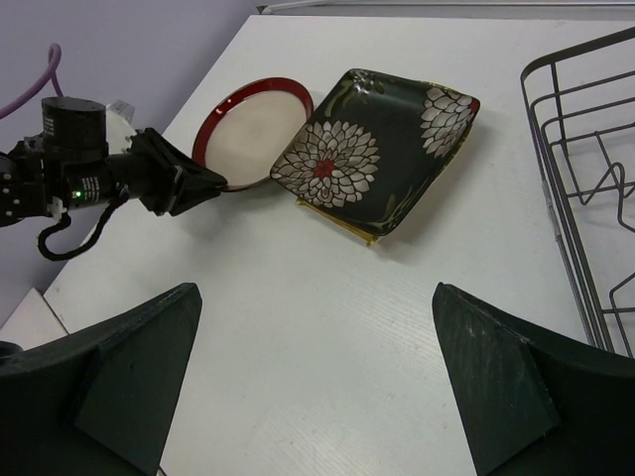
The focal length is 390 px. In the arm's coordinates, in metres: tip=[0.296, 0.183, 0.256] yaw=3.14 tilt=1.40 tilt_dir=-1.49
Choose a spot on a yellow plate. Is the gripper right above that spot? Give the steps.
Yellow plate: pixel (337, 223)
Spot straight below the gripper: (441, 388)
Offset right in the image: about -0.081 m
Offset up in the image: about 0.179 m
Image right, in the arm's axes = (cos(yaw), sin(yaw)) = (cos(3.14), sin(3.14)) = (-1.000, 0.002)
Image up, in the arm's axes = (-sin(yaw), cos(yaw)) = (-0.002, -1.000)
Move = offset right * image right + offset up * image up = -0.081 * (-1.000, 0.002) + 0.179 * (-0.002, -1.000) = (0.081, -0.179) m
New position = tip + move = (0.296, 0.183) + (0.081, -0.179) = (0.377, 0.004) m
Length of the move = sqrt(0.081^2 + (-0.179)^2) = 0.196 m
Lined up (within 0.02 m)? 0.196 >= 0.02, so no
